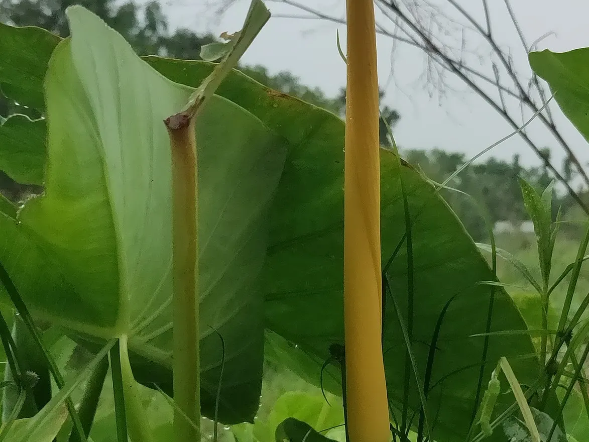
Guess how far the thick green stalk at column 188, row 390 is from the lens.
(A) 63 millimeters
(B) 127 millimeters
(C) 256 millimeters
C
